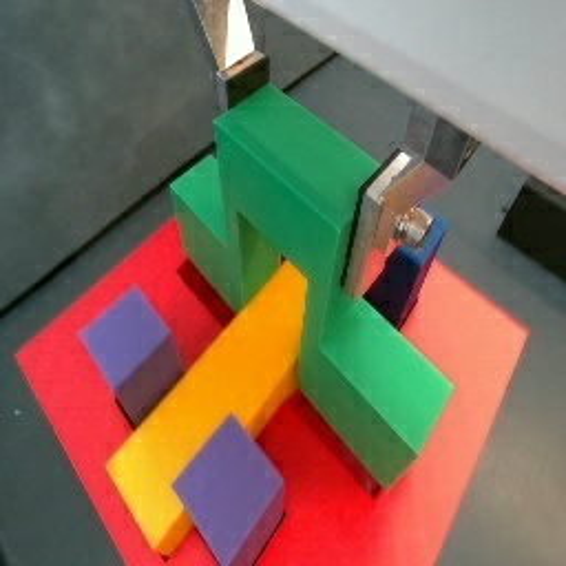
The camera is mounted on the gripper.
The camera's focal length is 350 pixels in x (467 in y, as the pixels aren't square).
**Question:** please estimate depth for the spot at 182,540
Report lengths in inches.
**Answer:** Somewhere near 6.4 inches.

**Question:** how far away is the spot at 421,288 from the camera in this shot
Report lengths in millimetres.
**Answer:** Around 232 millimetres.

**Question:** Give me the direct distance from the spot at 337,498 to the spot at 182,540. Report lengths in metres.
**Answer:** Close to 0.077 metres.

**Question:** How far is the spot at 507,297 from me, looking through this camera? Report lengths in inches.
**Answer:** Approximately 11.8 inches.

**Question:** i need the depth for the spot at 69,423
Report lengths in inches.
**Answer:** Its depth is about 7.5 inches.

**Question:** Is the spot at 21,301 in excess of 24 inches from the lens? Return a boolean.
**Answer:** false

